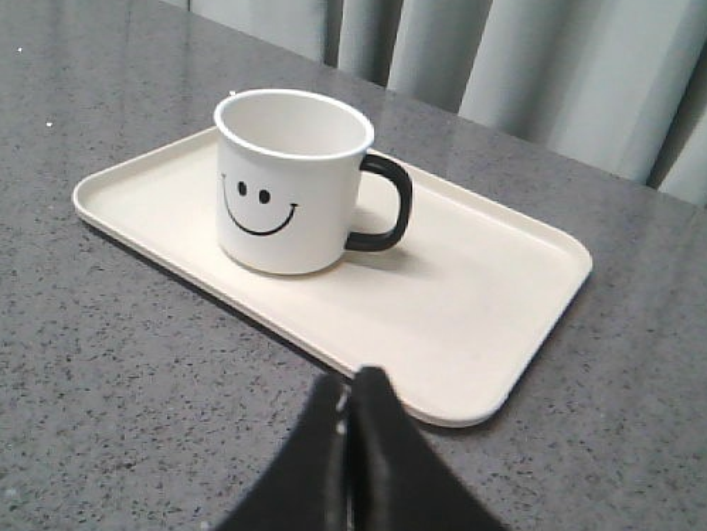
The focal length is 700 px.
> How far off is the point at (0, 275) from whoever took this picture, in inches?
Looks like 15.5 in.
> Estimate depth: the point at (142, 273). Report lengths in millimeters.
Maybe 412 mm.
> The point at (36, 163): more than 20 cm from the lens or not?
yes
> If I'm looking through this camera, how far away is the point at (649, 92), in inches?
Roughly 22.9 in from the viewpoint.
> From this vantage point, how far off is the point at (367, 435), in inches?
Its depth is about 3.6 in.
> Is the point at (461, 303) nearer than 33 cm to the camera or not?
no
